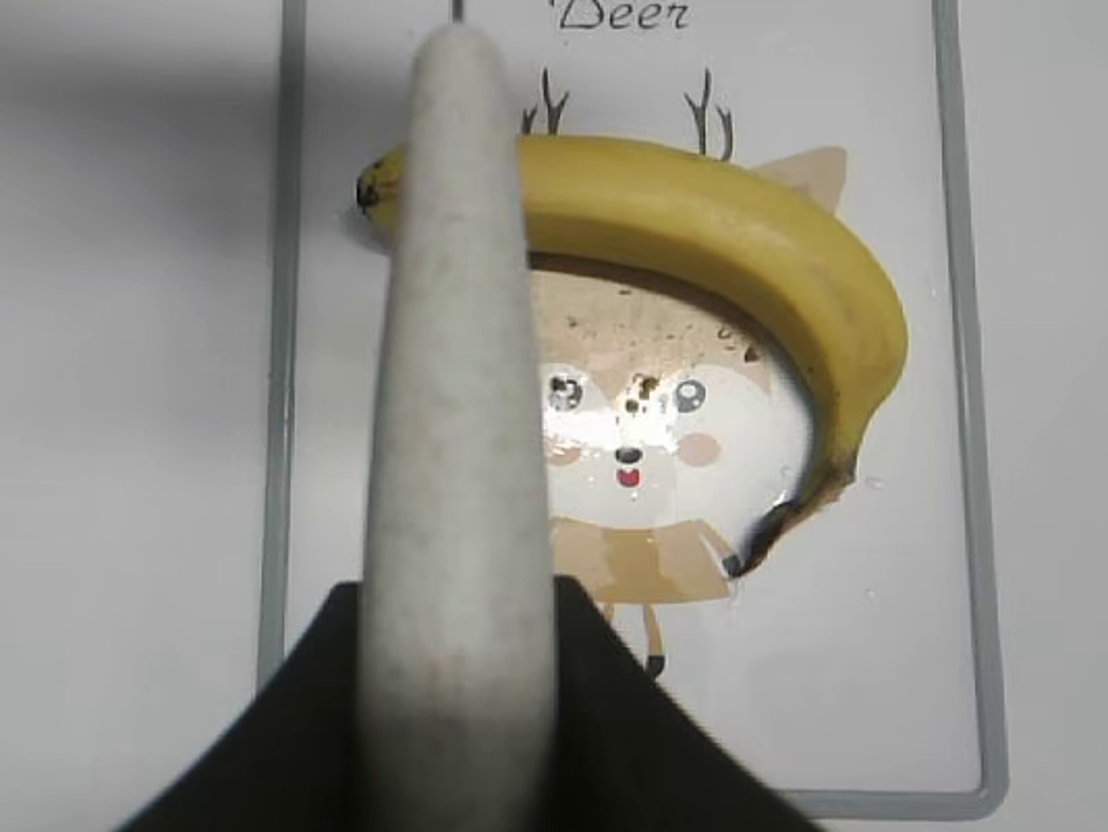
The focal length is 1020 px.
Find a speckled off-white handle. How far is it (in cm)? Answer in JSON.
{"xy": [457, 675], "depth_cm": 8.7}
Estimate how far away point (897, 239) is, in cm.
32.4
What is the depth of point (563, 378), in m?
0.32
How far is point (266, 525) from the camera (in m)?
0.32
